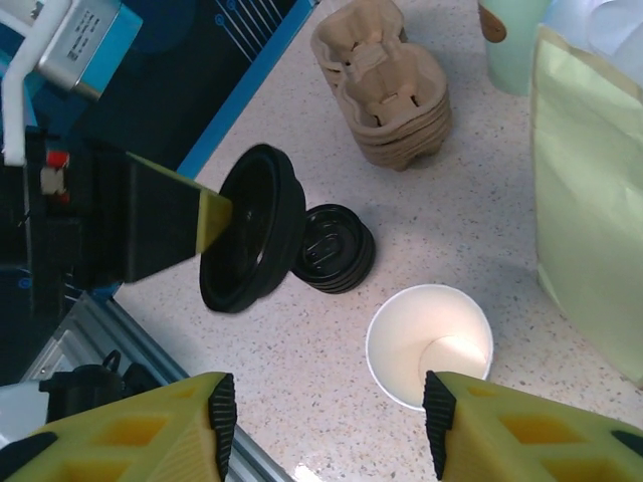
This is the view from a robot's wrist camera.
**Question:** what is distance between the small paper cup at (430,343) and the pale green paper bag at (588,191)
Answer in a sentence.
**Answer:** The distance of the small paper cup at (430,343) from the pale green paper bag at (588,191) is about 22.9 cm.

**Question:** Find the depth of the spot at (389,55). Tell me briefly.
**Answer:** The depth at the spot at (389,55) is 42.7 cm.

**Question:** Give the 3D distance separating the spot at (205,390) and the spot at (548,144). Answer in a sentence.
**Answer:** As the crow flies, the spot at (205,390) to the spot at (548,144) is 18.7 cm.

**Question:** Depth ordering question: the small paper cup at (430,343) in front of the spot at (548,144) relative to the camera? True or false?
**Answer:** false

